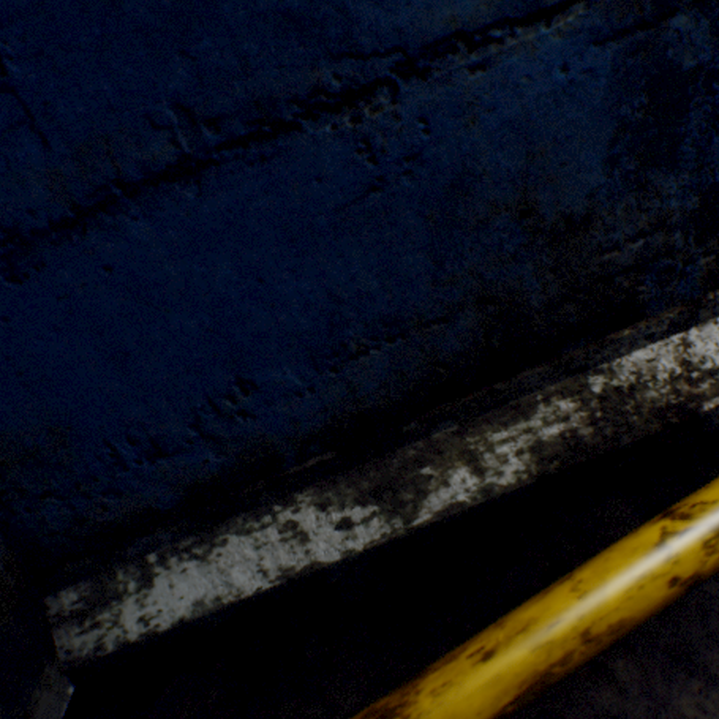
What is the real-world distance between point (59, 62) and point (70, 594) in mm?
774

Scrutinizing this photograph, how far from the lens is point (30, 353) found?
695 mm

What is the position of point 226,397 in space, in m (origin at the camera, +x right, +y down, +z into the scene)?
(-0.20, 0.06, 0.76)

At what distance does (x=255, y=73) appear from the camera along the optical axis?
64 centimetres

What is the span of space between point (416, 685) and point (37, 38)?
84cm

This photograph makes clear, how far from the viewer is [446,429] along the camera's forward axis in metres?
0.82

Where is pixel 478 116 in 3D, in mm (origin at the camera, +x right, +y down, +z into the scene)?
(152, -314, 700)

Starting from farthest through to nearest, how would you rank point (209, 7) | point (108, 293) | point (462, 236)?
point (462, 236) → point (108, 293) → point (209, 7)

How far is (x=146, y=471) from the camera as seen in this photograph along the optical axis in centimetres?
78

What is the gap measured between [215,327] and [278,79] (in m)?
0.32

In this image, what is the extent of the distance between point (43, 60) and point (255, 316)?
1.25 ft

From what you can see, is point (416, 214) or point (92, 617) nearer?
point (416, 214)

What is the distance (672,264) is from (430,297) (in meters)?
0.38

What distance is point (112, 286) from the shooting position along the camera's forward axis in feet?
2.25

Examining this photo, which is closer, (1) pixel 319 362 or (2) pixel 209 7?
(2) pixel 209 7

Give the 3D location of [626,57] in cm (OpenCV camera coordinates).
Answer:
(34, -38, 71)

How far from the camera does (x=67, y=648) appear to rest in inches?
30.3

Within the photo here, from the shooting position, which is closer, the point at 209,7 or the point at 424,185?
the point at 209,7

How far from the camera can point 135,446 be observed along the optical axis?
76 centimetres

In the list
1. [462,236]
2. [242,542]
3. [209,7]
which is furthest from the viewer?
[242,542]

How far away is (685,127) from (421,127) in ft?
1.22

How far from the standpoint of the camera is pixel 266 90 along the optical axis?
0.65 m

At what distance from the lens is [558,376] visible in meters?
0.82
